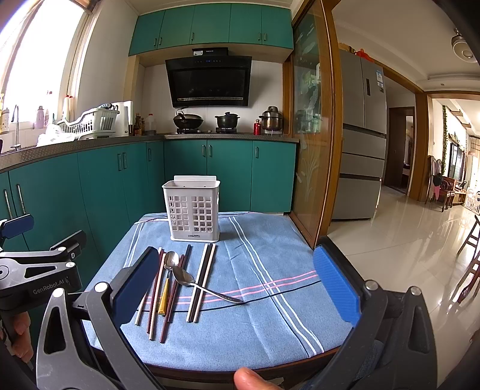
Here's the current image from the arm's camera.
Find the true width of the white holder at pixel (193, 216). 5.6 in
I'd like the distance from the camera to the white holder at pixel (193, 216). 18.6 in
